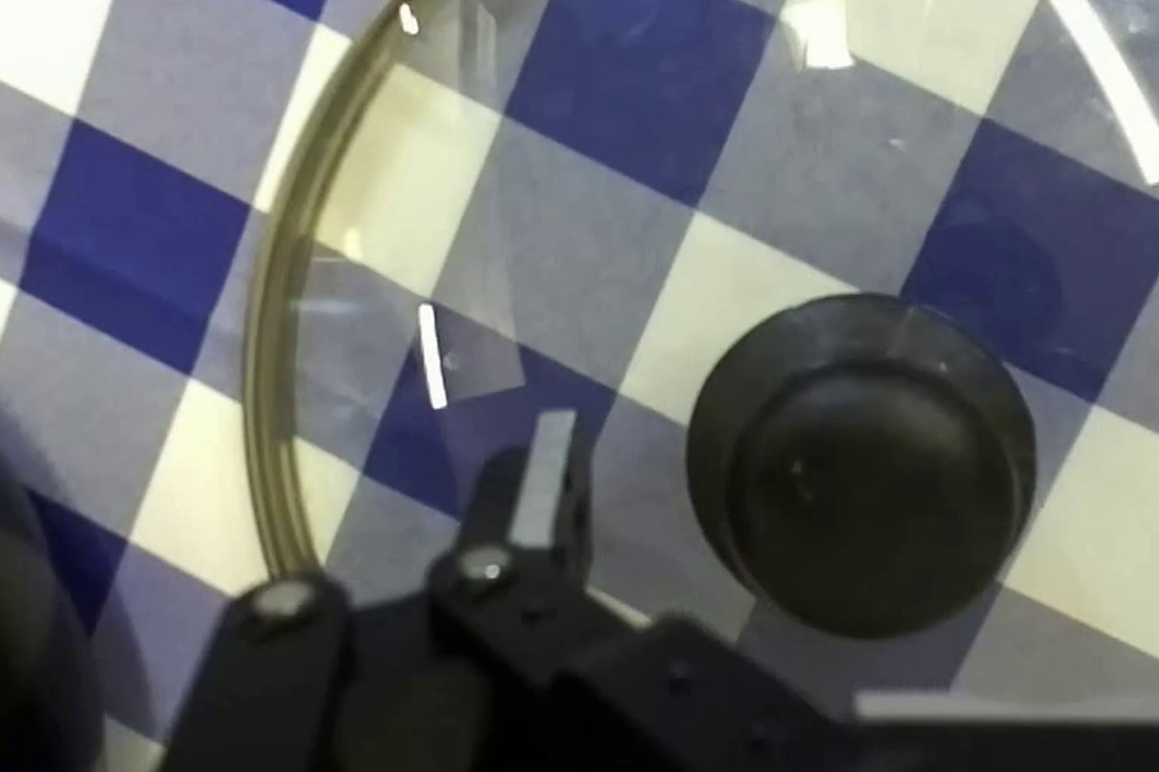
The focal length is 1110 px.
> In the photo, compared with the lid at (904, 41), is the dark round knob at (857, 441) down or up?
down
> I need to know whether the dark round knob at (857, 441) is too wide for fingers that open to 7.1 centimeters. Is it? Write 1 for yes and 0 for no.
0
